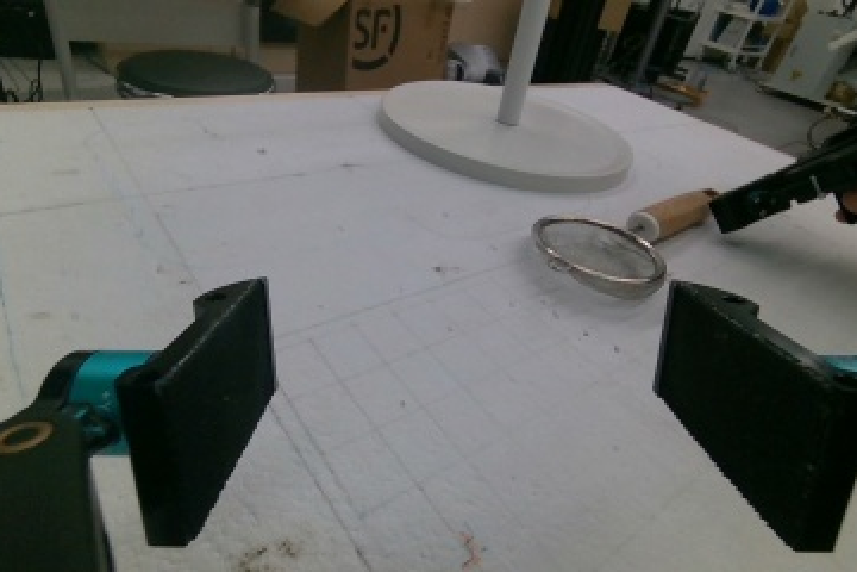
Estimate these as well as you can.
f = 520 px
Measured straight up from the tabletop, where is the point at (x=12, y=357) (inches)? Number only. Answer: 0.0
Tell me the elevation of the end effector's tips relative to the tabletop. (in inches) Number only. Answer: 2.8
